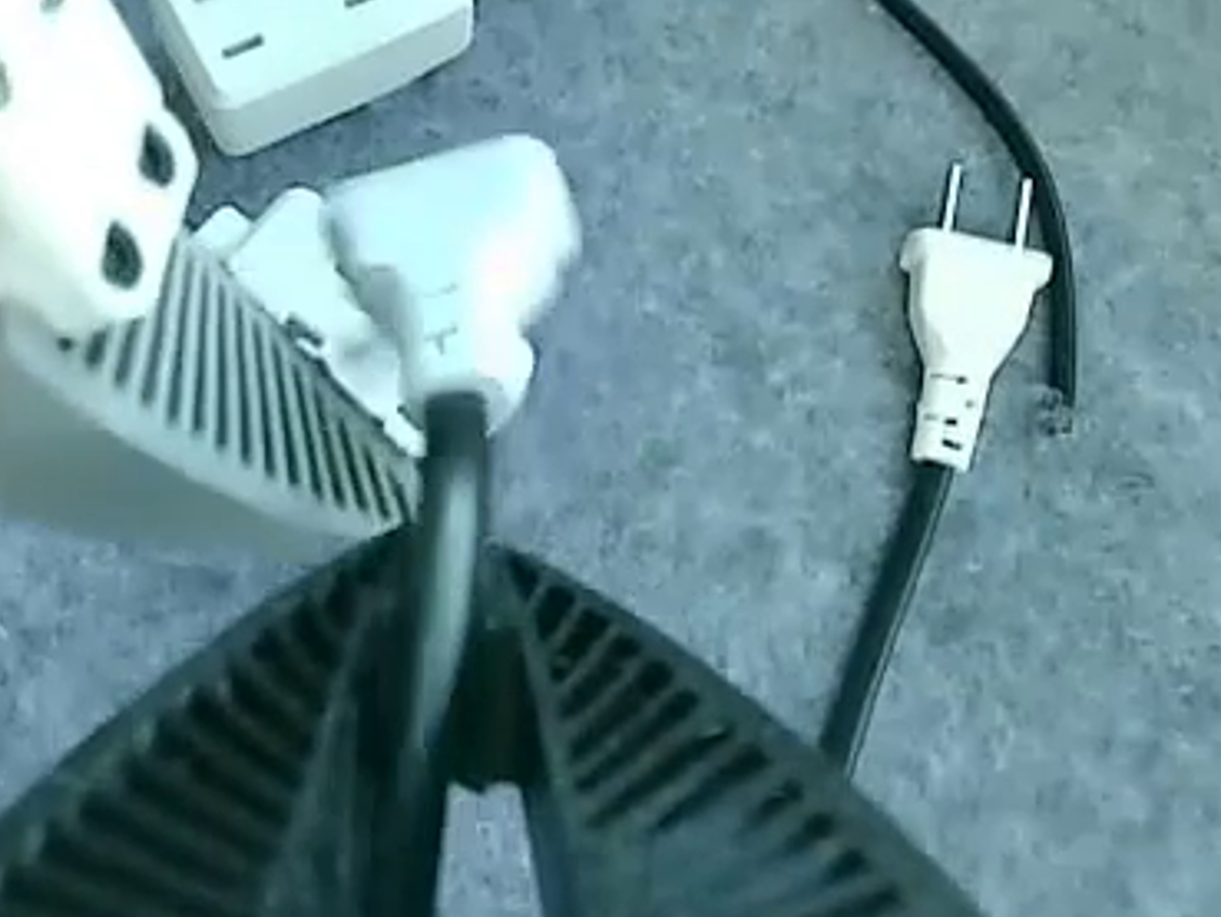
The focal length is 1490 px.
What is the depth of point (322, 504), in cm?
13.4
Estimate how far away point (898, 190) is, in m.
0.266
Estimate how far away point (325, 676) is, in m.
0.107
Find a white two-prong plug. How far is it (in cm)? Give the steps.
Pixel: (974, 286)
Edges: (912, 294), (1018, 340)
Size in the image = √((1018 − 912)² + (340 − 294)²) = 116 px
True size ≈ 1.9 cm
Depth = focal length × true size ÷ size in the image = 1490 × 1.9 ÷ 116 = 24.4 cm
